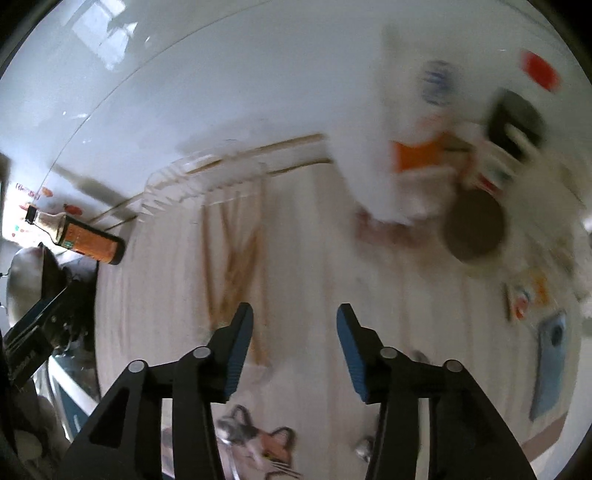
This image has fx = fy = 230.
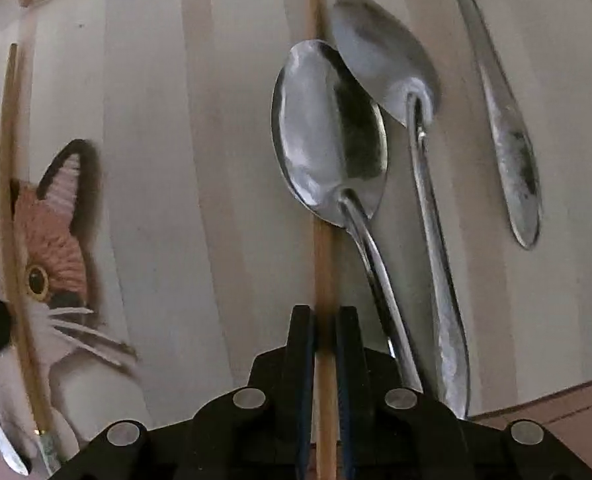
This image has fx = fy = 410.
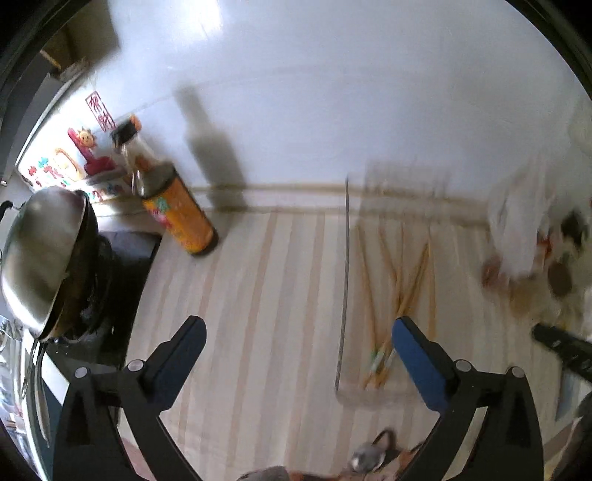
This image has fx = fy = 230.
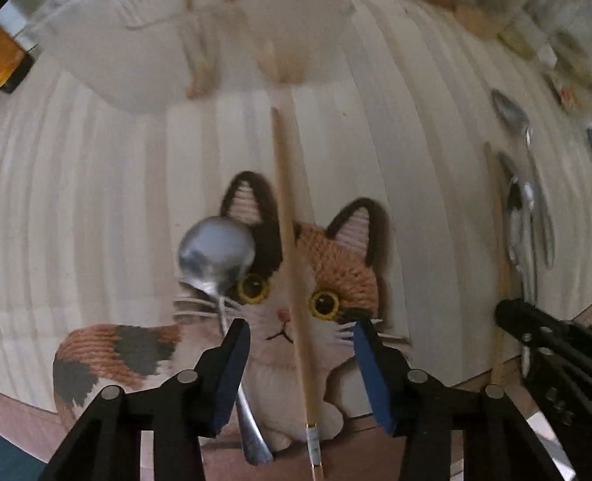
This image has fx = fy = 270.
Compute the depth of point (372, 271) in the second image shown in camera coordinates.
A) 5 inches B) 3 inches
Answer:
A
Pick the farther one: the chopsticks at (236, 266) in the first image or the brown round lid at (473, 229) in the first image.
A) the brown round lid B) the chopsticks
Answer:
B
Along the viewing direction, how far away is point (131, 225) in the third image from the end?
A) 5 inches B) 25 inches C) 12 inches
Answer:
A
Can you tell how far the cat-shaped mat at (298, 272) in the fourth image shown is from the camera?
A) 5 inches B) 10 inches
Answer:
A
